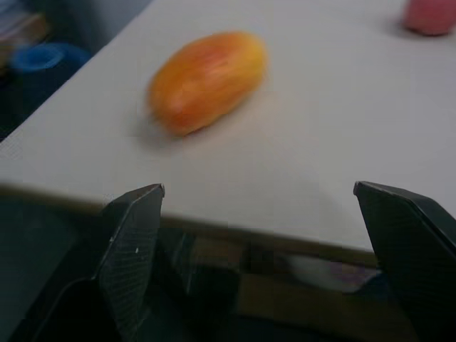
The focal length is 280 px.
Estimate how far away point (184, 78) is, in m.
0.183
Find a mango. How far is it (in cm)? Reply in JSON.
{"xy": [206, 80], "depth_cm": 18.4}
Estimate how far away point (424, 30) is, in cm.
27.4
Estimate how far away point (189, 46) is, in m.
0.205
